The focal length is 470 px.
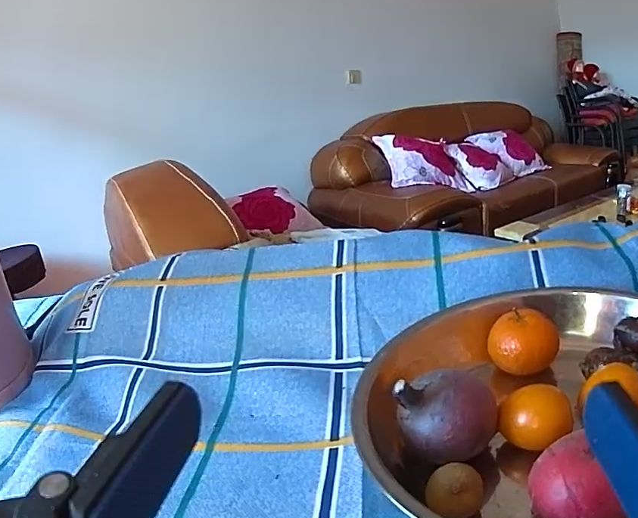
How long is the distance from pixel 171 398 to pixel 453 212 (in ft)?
7.041

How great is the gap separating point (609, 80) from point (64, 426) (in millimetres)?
4661

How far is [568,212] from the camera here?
5.633 feet

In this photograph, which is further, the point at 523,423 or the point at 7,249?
the point at 7,249

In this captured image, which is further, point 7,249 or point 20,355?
point 7,249

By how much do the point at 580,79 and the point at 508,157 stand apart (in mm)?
1556

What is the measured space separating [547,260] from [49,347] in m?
0.443

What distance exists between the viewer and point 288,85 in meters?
2.608

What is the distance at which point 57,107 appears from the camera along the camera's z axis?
2.004m

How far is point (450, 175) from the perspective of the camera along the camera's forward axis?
7.847ft

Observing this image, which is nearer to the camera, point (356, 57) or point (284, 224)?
point (284, 224)

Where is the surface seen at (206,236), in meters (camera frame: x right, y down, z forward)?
(-0.309, -0.060, 1.239)

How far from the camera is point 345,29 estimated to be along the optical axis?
270.6cm

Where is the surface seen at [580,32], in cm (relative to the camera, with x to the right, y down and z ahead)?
(247.3, -224.7, 359.0)

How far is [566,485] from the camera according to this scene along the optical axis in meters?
0.143

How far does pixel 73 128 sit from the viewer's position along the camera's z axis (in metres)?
2.072

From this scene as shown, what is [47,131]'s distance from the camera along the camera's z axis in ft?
6.578
